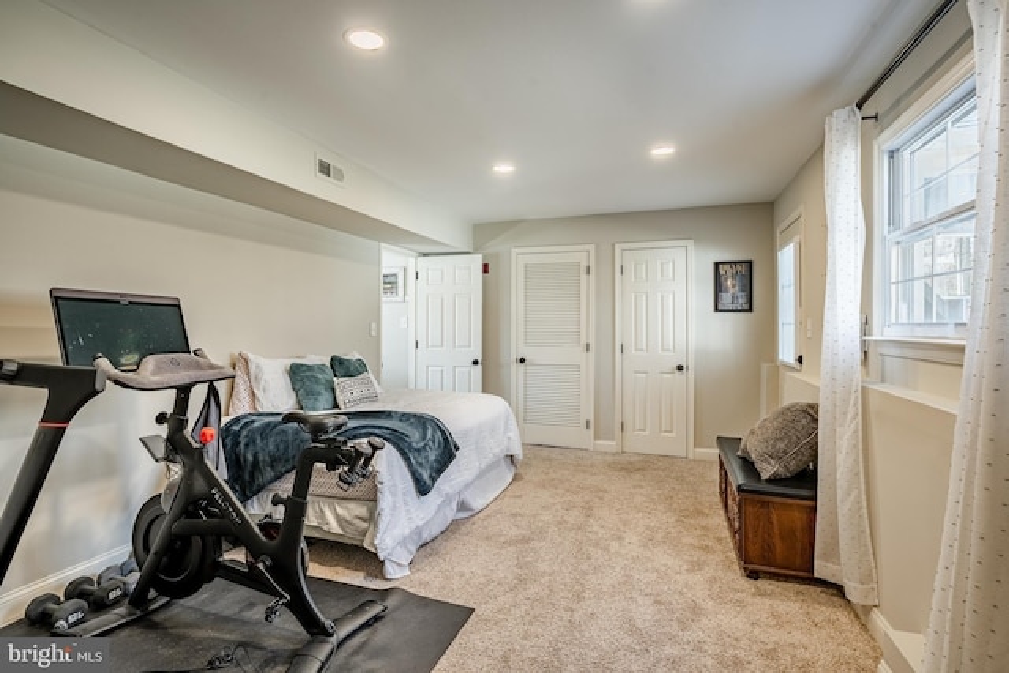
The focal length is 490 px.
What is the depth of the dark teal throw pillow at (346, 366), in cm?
390.4
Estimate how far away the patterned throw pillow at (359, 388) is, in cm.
374.4
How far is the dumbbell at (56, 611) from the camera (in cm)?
208.4
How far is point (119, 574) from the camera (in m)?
2.378
